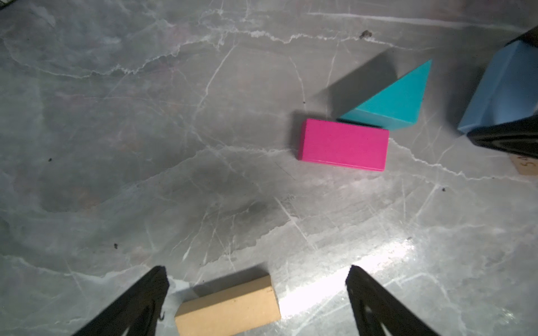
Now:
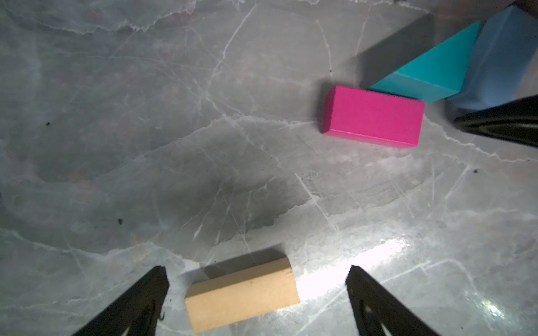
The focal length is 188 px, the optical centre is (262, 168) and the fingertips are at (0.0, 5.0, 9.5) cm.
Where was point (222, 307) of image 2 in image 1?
[208, 324]
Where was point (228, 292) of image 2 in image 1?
[214, 310]
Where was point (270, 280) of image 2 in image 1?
[252, 298]
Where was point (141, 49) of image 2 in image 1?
[132, 90]
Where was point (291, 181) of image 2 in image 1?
[271, 204]
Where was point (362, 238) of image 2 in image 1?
[339, 255]
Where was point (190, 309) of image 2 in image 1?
[180, 326]
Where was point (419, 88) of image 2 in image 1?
[381, 119]
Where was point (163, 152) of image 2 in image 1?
[153, 181]
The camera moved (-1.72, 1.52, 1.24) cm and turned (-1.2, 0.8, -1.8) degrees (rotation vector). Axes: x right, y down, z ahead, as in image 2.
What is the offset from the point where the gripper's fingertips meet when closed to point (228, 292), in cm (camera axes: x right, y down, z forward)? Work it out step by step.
In image 1: (214, 310)
Lens distortion: small
Corrected for the turn = (214, 310) rotated by (1.2, -0.8, 1.8) degrees = (208, 303)
Parallax in x = 208 - 228 = -20 px
Pixels from centre = 208 - 262 = -54 px
Depth = (focal length * move right - pixels from centre * move ahead) / parallax = (188 * (-1.72) - (-54) * 1.24) / (-20) = (-323.36 - (-66.96)) / (-20) = -256.4 / (-20) = 12.8 cm
Right of the camera: about -2.3 cm
Down from the camera: about 7.9 cm
Offset = (right, down, depth) - fingertips = (-2.3, 7.9, 12.8) - (0.0, 5.0, 9.5) = (-2.3, 2.9, 3.3) cm
Between the fingers? no
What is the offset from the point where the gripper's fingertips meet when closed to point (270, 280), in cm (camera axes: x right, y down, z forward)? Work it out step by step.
In image 1: (252, 298)
Lens distortion: small
Corrected for the turn = (252, 298) rotated by (1.2, -0.8, 1.8) degrees = (246, 292)
Parallax in x = 246 - 270 = -24 px
Pixels from centre = 246 - 262 = -16 px
Depth = (focal length * move right - pixels from centre * move ahead) / parallax = (188 * (-1.72) - (-16) * 1.24) / (-24) = (-323.36 - (-19.84)) / (-24) = -303.52 / (-24) = 12.6 cm
Right of the camera: about 0.6 cm
Down from the camera: about 7.0 cm
Offset = (right, down, depth) - fingertips = (0.6, 7.0, 12.6) - (0.0, 5.0, 9.5) = (0.6, 2.0, 3.1) cm
Between the fingers? no
